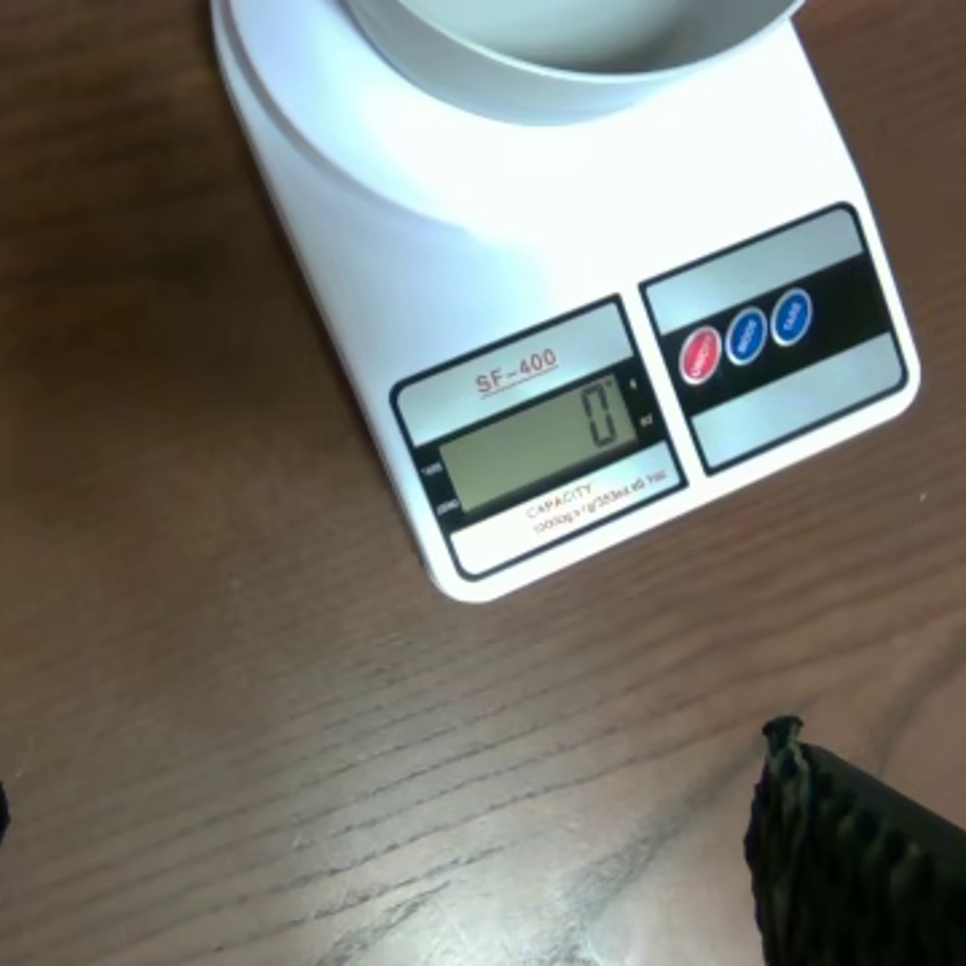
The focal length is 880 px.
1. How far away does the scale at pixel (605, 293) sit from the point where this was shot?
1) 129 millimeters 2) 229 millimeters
2
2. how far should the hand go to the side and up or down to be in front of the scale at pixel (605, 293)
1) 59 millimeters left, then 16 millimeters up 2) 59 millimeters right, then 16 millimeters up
2
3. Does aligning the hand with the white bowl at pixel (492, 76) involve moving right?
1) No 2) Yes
2
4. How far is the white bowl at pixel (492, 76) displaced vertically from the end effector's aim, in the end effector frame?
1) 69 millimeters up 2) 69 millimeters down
1
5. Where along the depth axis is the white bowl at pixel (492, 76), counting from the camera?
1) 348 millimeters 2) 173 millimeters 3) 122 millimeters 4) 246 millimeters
2
